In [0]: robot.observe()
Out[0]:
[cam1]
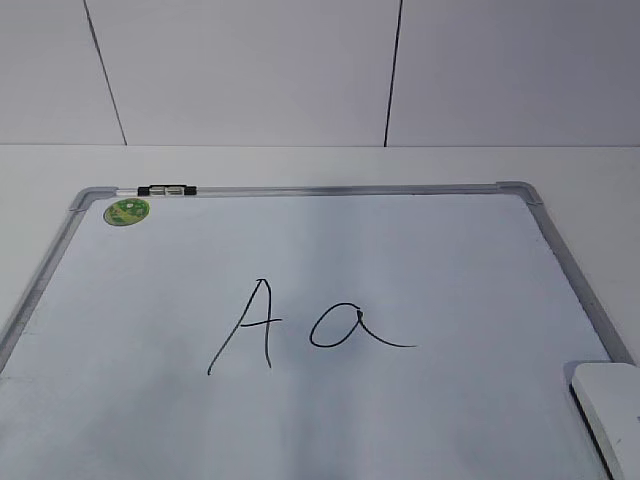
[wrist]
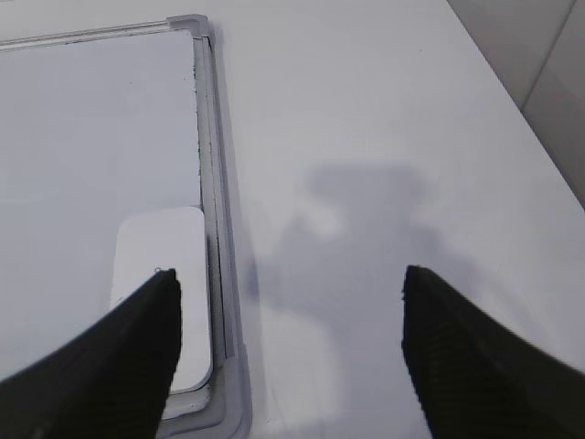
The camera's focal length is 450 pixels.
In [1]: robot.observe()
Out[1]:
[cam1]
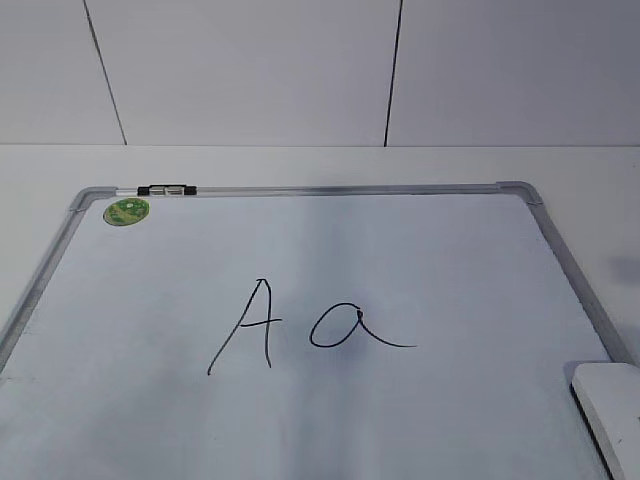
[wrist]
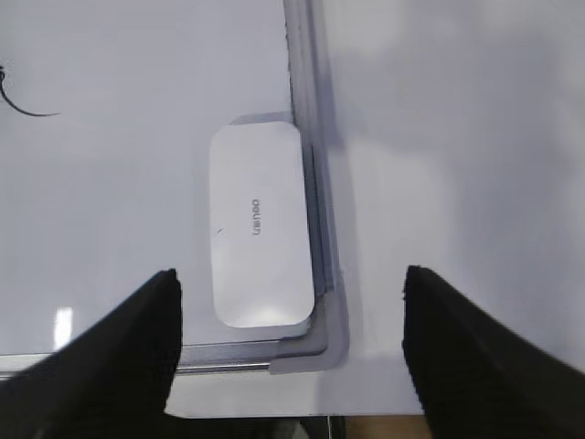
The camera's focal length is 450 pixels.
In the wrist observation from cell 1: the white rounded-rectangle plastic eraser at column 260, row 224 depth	28 centimeters.
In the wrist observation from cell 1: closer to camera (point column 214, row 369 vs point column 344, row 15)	Point column 214, row 369.
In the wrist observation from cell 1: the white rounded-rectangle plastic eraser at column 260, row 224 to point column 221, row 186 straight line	4 centimeters.
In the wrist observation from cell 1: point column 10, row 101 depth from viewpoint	36 centimeters.
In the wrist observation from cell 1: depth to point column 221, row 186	29 centimeters.
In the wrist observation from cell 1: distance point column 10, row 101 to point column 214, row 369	27 centimeters.
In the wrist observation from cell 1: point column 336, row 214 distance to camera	31 centimeters.
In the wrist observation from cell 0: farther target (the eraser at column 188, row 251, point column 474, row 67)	Point column 474, row 67.
